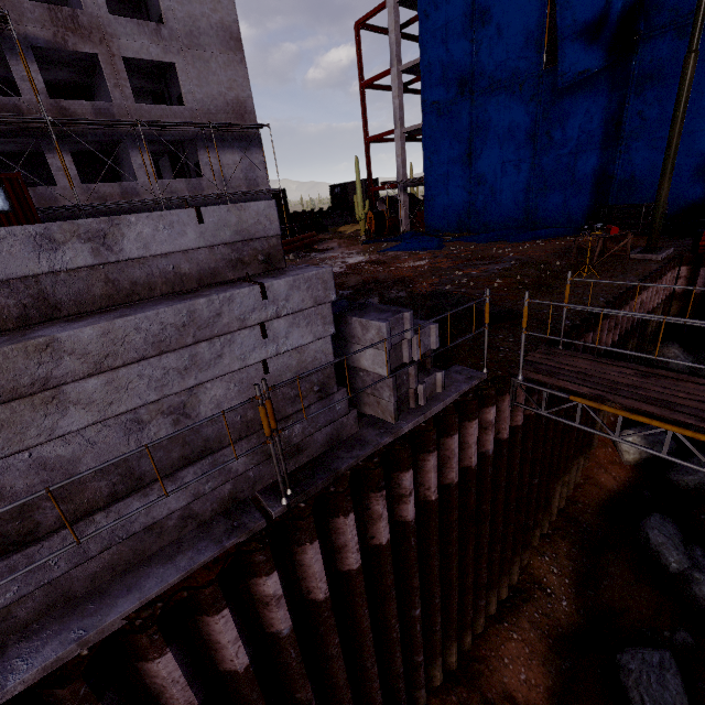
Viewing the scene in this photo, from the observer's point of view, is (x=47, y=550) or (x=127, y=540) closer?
(x=47, y=550)

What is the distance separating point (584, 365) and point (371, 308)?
373 cm

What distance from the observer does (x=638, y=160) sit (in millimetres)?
16484

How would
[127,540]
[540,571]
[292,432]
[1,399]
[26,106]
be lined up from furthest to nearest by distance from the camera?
[26,106]
[540,571]
[292,432]
[127,540]
[1,399]

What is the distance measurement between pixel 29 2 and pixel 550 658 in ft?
105

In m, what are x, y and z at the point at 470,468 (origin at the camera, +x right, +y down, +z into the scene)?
(1.93, 1.89, 5.73)

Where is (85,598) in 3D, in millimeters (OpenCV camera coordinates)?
(-2290, 2110, 3021)

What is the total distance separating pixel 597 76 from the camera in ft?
54.5

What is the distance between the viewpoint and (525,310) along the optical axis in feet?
17.1

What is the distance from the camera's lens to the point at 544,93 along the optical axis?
1839cm

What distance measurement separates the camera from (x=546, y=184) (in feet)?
64.6

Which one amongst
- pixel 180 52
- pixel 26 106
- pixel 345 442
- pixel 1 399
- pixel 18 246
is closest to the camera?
pixel 1 399

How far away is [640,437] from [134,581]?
1218 centimetres

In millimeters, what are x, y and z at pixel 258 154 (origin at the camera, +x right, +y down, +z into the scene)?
(-6784, -14243, 25391)

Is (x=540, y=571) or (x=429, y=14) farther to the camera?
(x=429, y=14)

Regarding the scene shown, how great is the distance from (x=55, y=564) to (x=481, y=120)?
2623cm

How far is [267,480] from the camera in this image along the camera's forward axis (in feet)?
13.2

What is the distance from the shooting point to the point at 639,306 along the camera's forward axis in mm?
10242

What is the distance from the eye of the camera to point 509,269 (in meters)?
12.8

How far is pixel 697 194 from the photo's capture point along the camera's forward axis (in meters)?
15.4

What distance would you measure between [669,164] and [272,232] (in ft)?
46.5

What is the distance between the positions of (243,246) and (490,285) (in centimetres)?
919

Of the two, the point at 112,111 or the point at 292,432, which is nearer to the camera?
the point at 292,432
